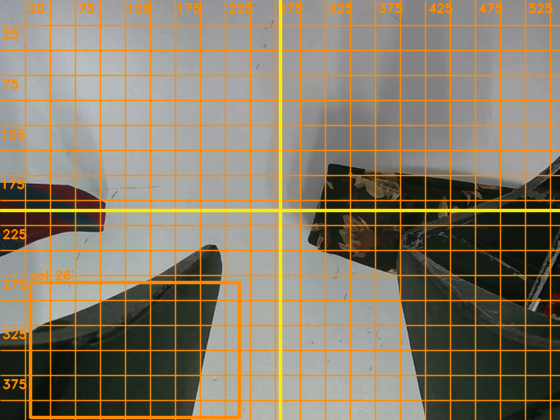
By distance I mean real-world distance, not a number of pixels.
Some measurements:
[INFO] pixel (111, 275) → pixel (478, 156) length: 288 mm
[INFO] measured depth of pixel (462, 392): 83 mm
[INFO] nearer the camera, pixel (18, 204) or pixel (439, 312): Pixel (439, 312)
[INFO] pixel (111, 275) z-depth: 258 mm
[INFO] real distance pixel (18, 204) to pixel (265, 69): 168 mm
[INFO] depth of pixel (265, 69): 265 mm
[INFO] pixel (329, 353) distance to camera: 284 mm
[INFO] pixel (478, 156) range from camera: 293 mm
